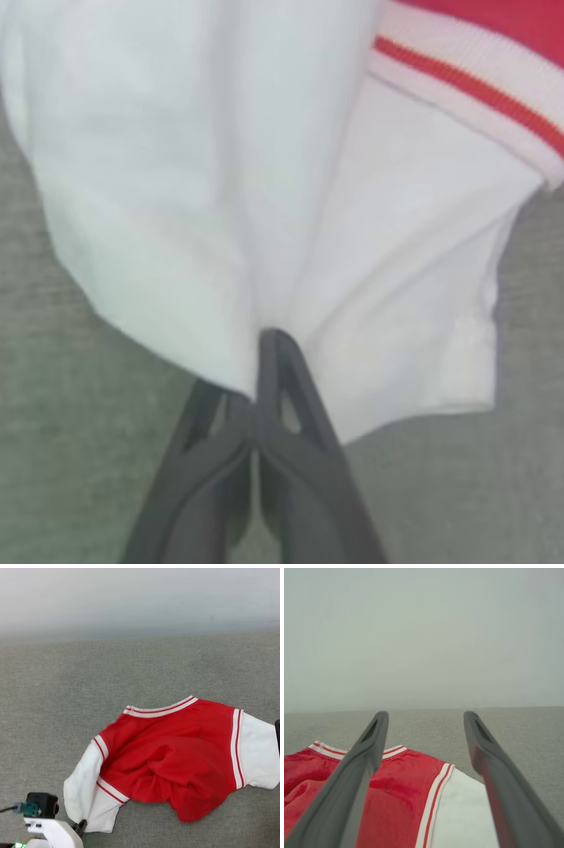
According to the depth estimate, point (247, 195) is 10.4 cm from the camera.
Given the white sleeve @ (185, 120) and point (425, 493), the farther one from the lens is point (425, 493).
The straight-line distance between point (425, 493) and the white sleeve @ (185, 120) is 8.6 cm.
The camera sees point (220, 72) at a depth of 10.2 cm.
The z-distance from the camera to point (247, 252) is 10.3 cm.
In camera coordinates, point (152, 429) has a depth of 11.2 cm.
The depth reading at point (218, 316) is 9.8 cm.
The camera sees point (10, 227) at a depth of 10.8 cm.
